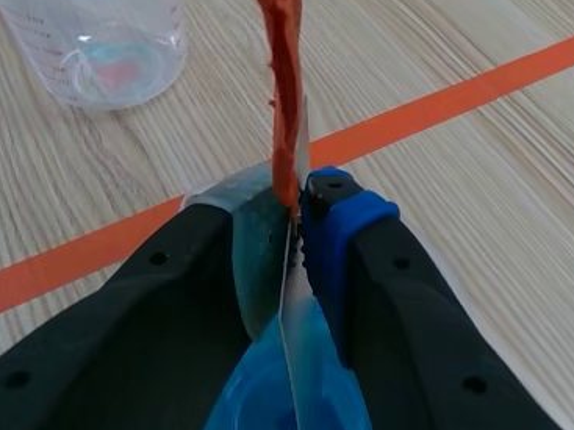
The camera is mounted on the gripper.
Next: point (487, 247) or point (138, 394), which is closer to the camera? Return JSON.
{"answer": "point (138, 394)"}
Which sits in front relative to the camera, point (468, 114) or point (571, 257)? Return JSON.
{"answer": "point (571, 257)"}
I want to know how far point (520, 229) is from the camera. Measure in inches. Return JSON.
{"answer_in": 11.0}
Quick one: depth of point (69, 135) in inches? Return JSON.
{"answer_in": 12.5}
